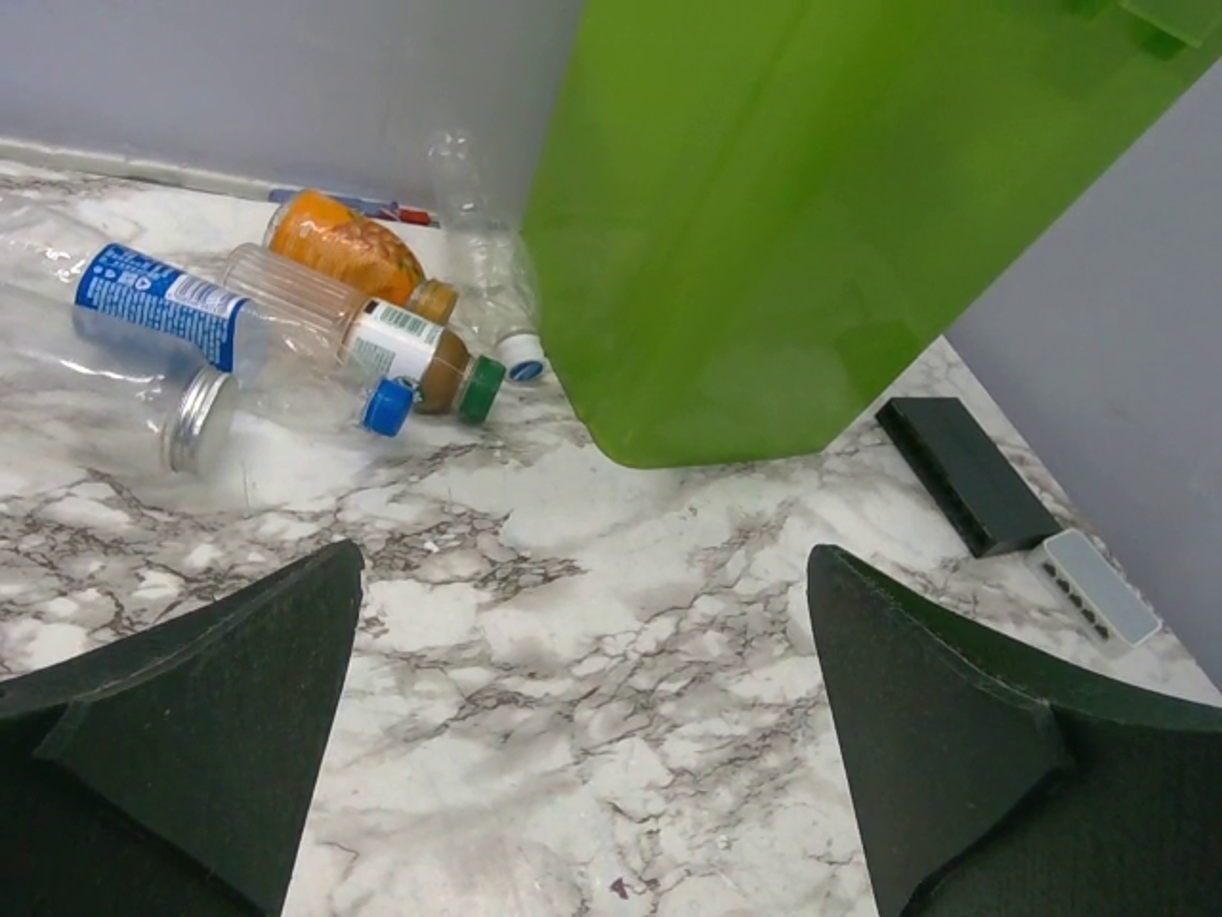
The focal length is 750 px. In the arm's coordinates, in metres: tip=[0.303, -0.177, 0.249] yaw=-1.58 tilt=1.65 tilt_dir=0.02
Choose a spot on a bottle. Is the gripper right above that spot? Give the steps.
Bottle: at (316, 230)
Going straight down, the gripper lands at: (380, 886)
Error right in the image ~ -0.125 m
Error up in the image ~ 0.334 m
Image right, in the arm's axes = (cos(yaw), sin(yaw)) = (cos(-1.58), sin(-1.58)) = (-0.009, -1.000)
Image up, in the arm's axes = (-sin(yaw), cos(yaw)) = (1.000, -0.009)
Move = error right * image right + error up * image up = -0.125 * (-0.009, -1.000) + 0.334 * (1.000, -0.009) = (0.335, 0.122) m
Target = tip + move = (0.303, -0.177) + (0.335, 0.122) = (0.638, -0.055) m
Distance to move = sqrt(0.335**2 + 0.122**2) = 0.357 m
Lined up (within 0.02 m)? 0.357 >= 0.02, so no
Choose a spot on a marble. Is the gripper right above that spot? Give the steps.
Marble: at (583, 725)
Going straight down, the gripper lands at: (380, 886)
Error right in the image ~ 0.085 m
Error up in the image ~ 0.084 m
Image right, in the arm's axes = (cos(yaw), sin(yaw)) = (cos(-1.58), sin(-1.58)) = (-0.009, -1.000)
Image up, in the arm's axes = (-sin(yaw), cos(yaw)) = (1.000, -0.009)
Move = error right * image right + error up * image up = 0.085 * (-0.009, -1.000) + 0.084 * (1.000, -0.009) = (0.083, -0.086) m
Target = tip + move = (0.303, -0.177) + (0.083, -0.086) = (0.386, -0.263) m
Distance to move = sqrt(0.083**2 + (-0.086)**2) = 0.120 m
Lined up (within 0.02 m)? 0.120 >= 0.02, so no
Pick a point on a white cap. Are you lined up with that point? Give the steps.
White cap: at (520, 352)
Going straight down, the gripper lands at: (380, 886)
Error right in the image ~ 0.018 m
Error up in the image ~ 0.322 m
Image right, in the arm's axes = (cos(yaw), sin(yaw)) = (cos(-1.58), sin(-1.58)) = (-0.009, -1.000)
Image up, in the arm's axes = (-sin(yaw), cos(yaw)) = (1.000, -0.009)
Move = error right * image right + error up * image up = 0.018 * (-0.009, -1.000) + 0.322 * (1.000, -0.009) = (0.322, -0.021) m
Target = tip + move = (0.303, -0.177) + (0.322, -0.021) = (0.625, -0.198) m
Distance to move = sqrt(0.322**2 + (-0.021)**2) = 0.323 m
Lined up (within 0.02 m)? 0.323 >= 0.02, so no
